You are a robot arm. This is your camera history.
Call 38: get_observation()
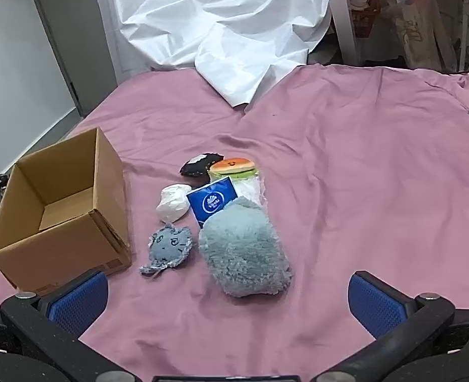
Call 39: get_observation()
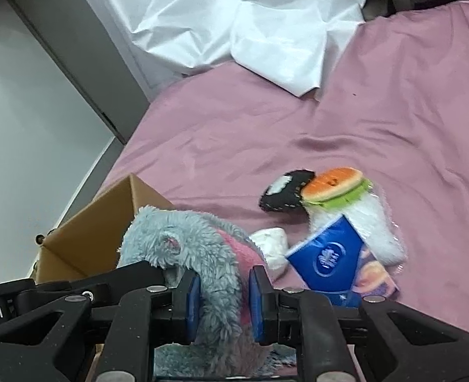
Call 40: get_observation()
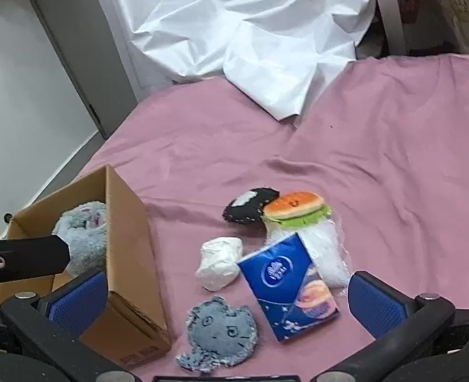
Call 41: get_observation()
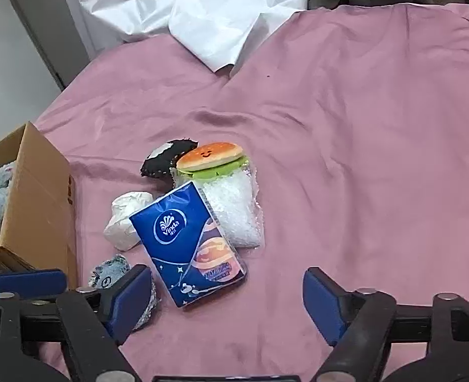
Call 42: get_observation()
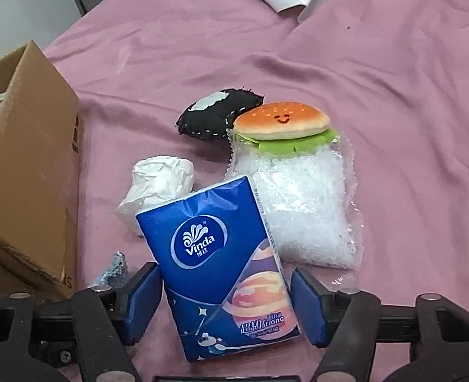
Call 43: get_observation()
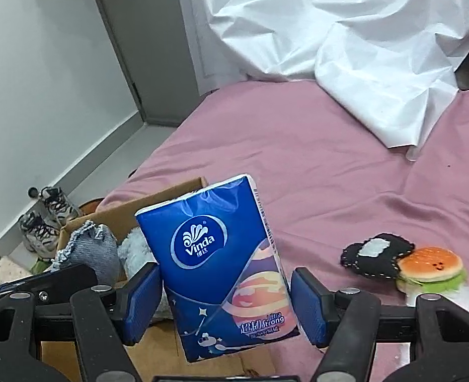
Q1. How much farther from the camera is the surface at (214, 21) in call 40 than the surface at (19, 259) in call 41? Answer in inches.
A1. 21.1 inches

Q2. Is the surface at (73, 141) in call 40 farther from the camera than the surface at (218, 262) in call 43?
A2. Yes

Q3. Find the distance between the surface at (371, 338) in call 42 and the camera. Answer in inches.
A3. Roughly 2.8 inches

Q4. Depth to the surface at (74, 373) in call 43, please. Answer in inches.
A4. Roughly 9.9 inches

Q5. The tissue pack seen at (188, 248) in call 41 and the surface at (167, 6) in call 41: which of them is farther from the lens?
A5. The surface at (167, 6) in call 41

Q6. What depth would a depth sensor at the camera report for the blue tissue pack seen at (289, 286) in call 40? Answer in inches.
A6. Roughly 10.5 inches

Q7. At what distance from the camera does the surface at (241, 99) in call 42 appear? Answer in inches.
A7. Roughly 9.3 inches

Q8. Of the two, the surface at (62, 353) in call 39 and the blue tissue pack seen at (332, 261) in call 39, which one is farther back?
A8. The blue tissue pack seen at (332, 261) in call 39

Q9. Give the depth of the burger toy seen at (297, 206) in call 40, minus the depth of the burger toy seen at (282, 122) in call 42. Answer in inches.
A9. 5.1 inches

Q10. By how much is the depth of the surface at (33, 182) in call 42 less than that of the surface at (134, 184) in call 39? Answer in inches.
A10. 6.8 inches

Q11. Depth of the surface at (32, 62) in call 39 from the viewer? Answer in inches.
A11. Roughly 54.5 inches

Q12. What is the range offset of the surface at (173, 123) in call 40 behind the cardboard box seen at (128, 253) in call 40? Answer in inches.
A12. Roughly 12.0 inches

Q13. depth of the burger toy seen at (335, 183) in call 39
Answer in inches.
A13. Roughly 12.2 inches

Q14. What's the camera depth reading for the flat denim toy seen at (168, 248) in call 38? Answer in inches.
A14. Roughly 15.9 inches

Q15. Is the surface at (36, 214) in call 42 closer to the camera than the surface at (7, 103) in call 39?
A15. Yes

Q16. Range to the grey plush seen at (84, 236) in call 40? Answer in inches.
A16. Roughly 14.4 inches

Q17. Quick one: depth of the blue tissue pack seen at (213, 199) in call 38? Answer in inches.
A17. Roughly 15.7 inches

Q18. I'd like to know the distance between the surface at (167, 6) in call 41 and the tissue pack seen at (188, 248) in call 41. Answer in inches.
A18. Roughly 22.8 inches

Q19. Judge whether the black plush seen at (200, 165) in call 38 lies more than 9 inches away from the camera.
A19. Yes

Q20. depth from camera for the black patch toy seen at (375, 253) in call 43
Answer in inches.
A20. Roughly 11.5 inches

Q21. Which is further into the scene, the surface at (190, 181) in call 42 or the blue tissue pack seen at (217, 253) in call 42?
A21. The surface at (190, 181) in call 42

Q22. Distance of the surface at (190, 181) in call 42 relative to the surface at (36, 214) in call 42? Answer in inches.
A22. Roughly 3.7 inches

